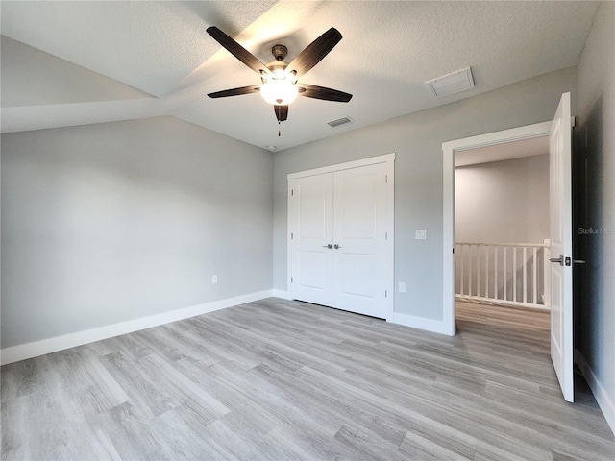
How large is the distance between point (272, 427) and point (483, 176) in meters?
5.64

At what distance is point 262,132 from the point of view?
3.59 meters

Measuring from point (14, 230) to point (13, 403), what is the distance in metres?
1.40

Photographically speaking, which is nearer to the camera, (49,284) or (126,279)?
(49,284)

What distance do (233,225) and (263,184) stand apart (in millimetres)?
931

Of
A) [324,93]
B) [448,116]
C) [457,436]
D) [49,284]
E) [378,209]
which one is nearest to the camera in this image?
[457,436]

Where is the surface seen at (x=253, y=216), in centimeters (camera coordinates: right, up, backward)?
(-90, 23, -418)

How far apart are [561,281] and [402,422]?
4.77 feet

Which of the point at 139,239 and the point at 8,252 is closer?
the point at 8,252

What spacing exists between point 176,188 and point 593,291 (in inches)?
162

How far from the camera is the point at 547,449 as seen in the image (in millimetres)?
1283

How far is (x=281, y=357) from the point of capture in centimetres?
226

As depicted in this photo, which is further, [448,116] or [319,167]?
[319,167]

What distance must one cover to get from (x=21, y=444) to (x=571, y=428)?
2.97 m

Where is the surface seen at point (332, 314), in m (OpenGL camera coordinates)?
(0.34, -1.16, -3.49)

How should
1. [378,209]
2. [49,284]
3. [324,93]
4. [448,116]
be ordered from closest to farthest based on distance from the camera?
[324,93]
[49,284]
[448,116]
[378,209]

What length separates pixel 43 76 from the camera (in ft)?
5.92

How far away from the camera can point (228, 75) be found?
2229 mm

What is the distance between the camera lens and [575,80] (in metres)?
2.16

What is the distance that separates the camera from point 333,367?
6.88 ft

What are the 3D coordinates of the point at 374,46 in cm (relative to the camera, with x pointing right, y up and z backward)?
(50, 139, -191)

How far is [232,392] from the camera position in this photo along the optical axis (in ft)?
5.82

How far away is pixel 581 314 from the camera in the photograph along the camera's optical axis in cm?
209
